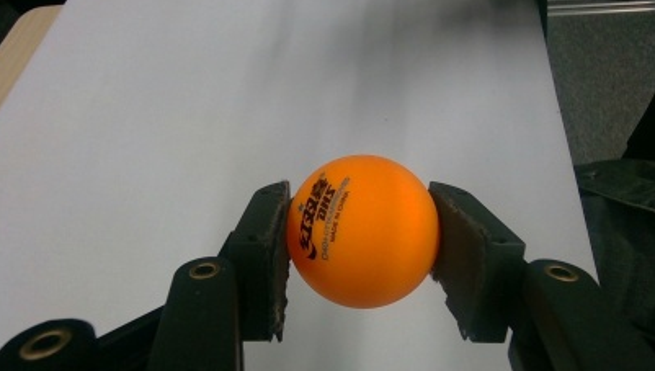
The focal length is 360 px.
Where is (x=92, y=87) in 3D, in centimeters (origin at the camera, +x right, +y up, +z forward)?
(-23.0, 9.6, 34.5)

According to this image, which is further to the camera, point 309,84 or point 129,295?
point 309,84

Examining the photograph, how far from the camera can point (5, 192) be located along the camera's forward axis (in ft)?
0.999

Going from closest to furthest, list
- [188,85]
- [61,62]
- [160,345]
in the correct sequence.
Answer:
1. [160,345]
2. [188,85]
3. [61,62]

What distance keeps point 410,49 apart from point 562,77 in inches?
37.72

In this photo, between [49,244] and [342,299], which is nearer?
[342,299]

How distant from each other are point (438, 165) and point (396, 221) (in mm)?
189

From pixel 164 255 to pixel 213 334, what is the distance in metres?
0.231

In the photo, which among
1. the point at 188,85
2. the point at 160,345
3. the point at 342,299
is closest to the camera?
the point at 160,345

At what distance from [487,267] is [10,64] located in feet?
1.800

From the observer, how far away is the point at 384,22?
1.046 ft

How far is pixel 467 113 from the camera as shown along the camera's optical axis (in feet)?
0.865

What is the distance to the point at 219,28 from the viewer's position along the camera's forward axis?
35.2 centimetres

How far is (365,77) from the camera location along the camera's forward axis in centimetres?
29.5

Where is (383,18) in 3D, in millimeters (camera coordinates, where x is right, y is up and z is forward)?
(50, 151, 320)

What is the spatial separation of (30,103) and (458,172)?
405 millimetres

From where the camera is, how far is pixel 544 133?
0.246 metres

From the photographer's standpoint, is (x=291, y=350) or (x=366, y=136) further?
(x=366, y=136)

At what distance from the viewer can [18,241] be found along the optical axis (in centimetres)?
28.0

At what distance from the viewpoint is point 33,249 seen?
275 mm

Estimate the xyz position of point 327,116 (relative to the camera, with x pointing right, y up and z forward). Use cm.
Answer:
(0.0, 5.5, 28.4)

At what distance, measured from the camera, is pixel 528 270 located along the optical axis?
0.205 feet

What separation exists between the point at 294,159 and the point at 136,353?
21.7 centimetres
